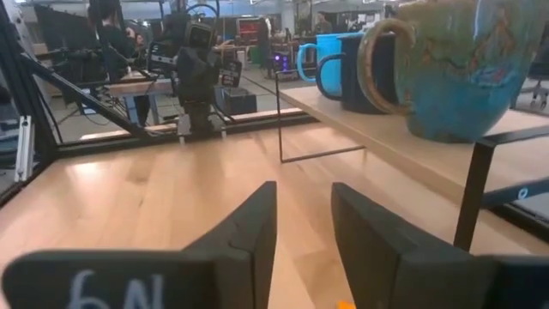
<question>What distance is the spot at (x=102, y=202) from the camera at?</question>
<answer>484 millimeters.</answer>
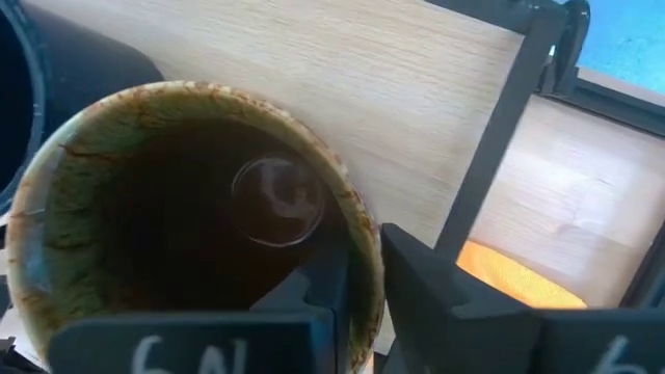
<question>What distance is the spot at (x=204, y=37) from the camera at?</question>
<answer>212 millimeters.</answer>
